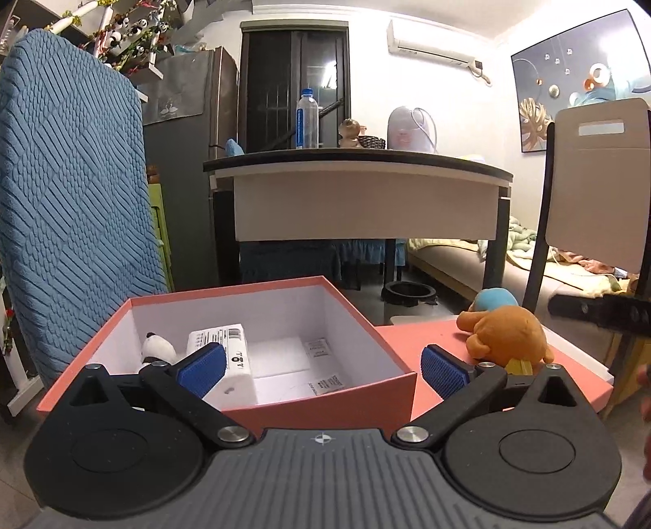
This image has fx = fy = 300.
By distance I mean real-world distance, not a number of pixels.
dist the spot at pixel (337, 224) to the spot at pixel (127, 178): 45 cm
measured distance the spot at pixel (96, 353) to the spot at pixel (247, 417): 24 cm
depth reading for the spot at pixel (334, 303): 45 cm
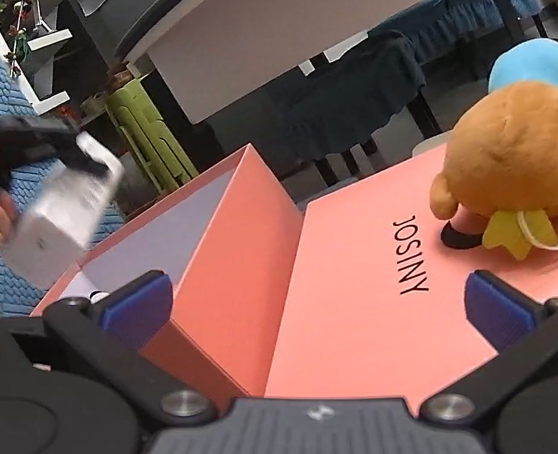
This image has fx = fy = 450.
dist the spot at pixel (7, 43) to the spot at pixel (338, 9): 127 cm
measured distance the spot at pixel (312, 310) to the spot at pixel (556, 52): 28 cm
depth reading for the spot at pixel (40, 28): 140 cm
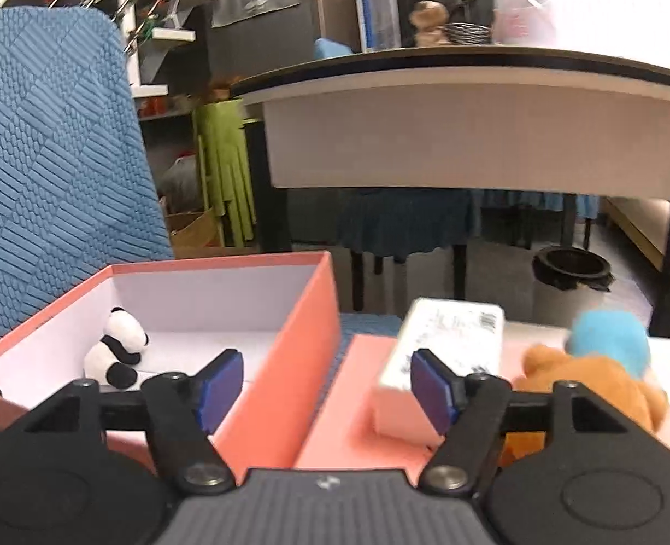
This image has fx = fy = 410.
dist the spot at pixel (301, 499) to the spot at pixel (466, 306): 34 cm
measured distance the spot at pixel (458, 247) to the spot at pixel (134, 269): 100 cm
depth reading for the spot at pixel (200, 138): 179 cm
